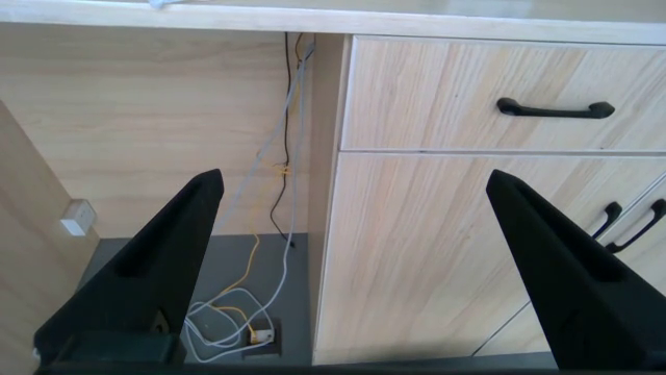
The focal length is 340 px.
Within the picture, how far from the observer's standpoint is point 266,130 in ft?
2.862

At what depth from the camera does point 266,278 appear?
109.7cm

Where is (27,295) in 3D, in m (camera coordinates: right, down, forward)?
(-0.774, 0.237, 0.877)

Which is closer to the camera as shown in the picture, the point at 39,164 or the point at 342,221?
the point at 342,221

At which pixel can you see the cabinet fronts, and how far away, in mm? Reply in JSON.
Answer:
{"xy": [469, 229], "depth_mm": 512}

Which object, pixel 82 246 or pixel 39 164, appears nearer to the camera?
pixel 39 164

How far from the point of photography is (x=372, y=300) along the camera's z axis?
66.9 cm

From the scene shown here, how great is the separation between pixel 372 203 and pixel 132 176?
2.730ft

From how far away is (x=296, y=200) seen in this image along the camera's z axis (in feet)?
3.505

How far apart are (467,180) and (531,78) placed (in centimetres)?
14.3

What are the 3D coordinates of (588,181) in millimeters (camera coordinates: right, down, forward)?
(336, -26, 440)

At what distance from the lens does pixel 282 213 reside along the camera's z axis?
111.8 cm

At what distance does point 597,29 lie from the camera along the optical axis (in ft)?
0.933

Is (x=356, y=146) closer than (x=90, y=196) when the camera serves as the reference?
Yes

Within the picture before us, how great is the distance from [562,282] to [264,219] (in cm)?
109.5

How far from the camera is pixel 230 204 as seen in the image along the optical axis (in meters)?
1.091

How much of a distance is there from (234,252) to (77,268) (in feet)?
1.521

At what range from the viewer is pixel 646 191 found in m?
0.459
